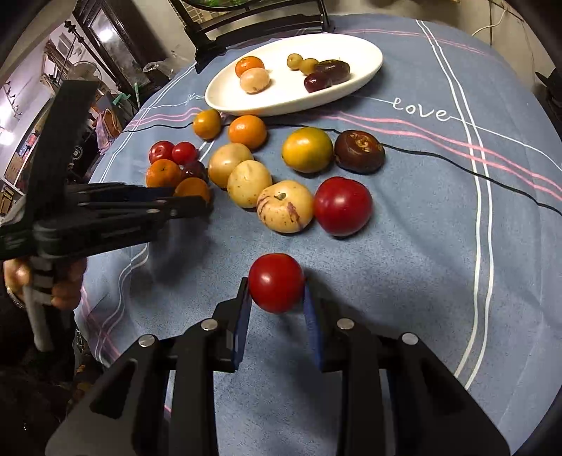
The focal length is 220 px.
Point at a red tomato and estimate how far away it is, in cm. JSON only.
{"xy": [276, 277], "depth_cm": 10.6}
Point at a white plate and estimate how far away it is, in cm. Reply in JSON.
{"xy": [287, 82], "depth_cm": 24.6}
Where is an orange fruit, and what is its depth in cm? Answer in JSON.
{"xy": [246, 130], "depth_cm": 19.4}
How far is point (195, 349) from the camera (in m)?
0.063
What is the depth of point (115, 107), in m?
1.235
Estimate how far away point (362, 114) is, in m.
0.186
